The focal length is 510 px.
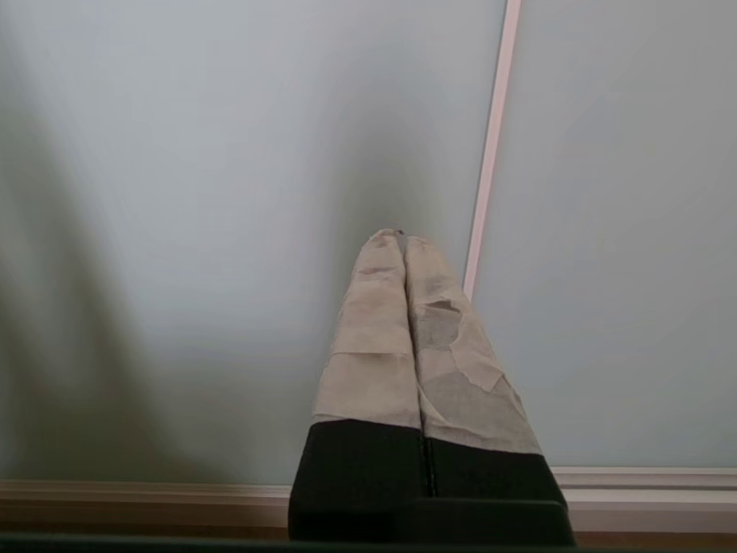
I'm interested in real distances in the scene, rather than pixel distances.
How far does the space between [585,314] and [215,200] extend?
0.516 meters

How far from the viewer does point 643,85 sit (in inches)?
21.83

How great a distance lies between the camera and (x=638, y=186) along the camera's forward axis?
62.0 centimetres

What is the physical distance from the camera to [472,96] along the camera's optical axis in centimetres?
55.0

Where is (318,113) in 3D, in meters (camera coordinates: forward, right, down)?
(0.552, -0.054, -0.175)

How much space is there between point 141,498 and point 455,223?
2.205ft

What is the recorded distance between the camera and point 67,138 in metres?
0.549

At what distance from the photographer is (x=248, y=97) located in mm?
538

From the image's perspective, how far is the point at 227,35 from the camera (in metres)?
0.504

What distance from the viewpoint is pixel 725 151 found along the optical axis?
0.602 m

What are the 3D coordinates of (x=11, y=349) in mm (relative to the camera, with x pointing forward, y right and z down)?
(692, -494, 101)

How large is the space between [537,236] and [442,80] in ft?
0.760

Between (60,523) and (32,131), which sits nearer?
(32,131)

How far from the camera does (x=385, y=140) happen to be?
0.571 meters

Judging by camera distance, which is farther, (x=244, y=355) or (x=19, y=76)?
(x=244, y=355)

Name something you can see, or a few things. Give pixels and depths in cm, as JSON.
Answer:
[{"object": "bottom rail", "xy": [158, 492], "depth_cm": 83.4}]

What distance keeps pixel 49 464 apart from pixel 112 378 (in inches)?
9.69
